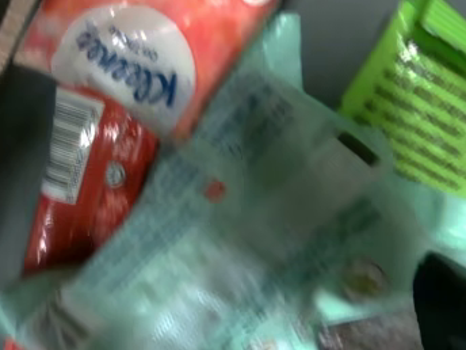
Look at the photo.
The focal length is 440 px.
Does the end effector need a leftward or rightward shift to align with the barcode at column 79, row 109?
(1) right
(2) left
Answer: 2
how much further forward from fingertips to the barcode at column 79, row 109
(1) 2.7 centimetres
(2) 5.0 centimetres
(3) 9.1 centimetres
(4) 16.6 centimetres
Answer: 2
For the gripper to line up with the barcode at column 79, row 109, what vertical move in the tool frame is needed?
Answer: Up: 1.8 centimetres
